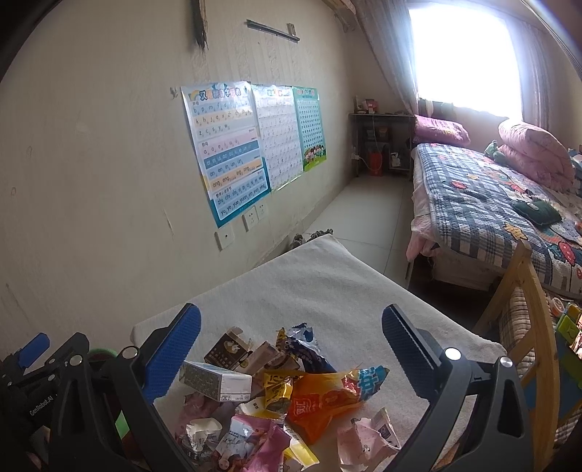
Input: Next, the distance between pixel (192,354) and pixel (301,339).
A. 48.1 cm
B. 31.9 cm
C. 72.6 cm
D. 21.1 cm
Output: D
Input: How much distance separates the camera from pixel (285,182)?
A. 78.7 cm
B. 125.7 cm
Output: B
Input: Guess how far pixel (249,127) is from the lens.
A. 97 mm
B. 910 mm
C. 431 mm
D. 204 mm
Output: B
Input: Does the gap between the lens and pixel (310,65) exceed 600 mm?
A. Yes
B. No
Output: A
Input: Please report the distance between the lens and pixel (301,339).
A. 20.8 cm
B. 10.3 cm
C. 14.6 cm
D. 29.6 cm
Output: D
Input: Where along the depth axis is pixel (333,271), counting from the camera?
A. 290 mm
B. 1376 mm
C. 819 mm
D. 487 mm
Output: D
